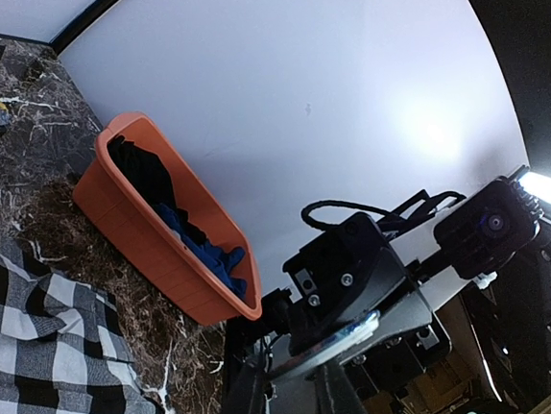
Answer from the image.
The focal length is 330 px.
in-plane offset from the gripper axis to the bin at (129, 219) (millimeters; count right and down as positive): -213, 114
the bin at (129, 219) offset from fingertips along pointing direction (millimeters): 297
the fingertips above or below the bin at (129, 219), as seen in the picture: below
